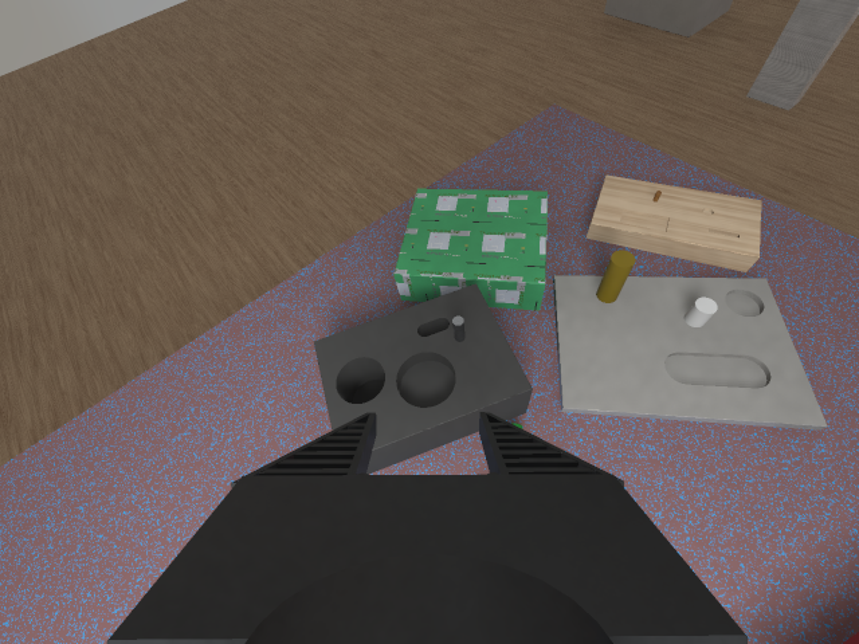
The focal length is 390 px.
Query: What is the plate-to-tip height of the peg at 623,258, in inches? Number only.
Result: 2
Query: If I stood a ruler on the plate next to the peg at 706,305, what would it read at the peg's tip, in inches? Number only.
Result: 1
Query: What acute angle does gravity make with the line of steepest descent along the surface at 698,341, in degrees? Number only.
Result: 90
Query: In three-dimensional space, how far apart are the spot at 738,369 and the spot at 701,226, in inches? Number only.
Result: 6
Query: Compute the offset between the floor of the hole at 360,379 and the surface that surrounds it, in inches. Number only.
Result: 2
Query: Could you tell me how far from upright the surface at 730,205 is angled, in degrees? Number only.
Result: 90
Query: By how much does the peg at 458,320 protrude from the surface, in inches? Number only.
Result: 1
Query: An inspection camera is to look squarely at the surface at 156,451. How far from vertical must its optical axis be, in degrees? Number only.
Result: 0
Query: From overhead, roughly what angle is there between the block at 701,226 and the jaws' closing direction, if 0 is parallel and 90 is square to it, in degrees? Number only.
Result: 24
